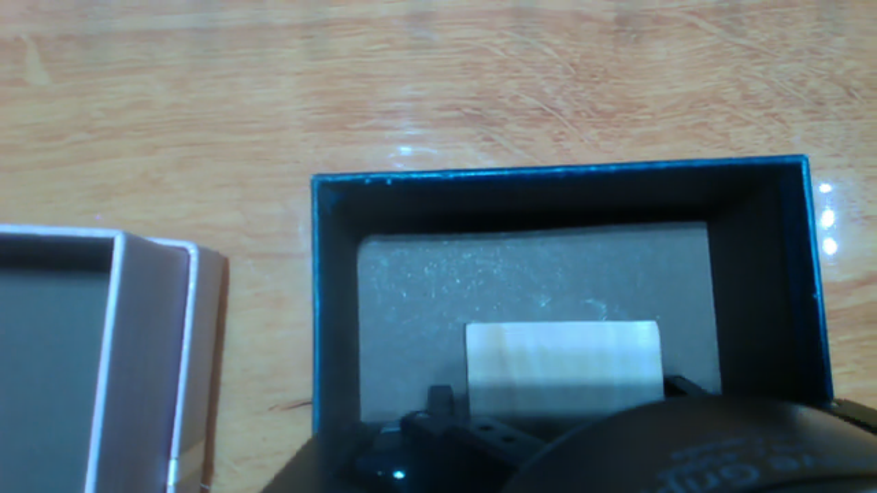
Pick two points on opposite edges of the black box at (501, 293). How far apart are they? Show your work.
Physical span ≈ 14.6 cm
Opposite edges: (313, 305), (818, 275)
Span in pixels = √((818 - 313)² + (305 - 275)²) = 506 px
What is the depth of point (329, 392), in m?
0.190
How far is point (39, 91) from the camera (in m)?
0.258
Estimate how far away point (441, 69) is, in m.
0.265
